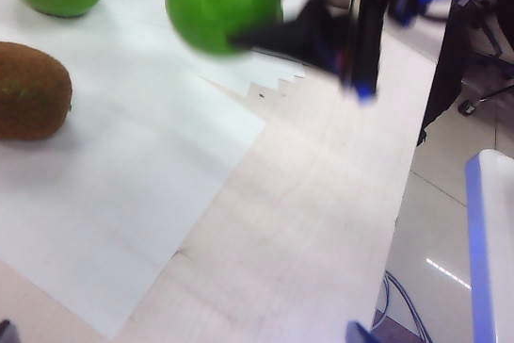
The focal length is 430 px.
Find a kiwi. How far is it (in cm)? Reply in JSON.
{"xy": [7, 89], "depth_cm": 24.0}
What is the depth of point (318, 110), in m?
0.398
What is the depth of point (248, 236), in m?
0.295
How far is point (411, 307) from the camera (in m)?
1.198
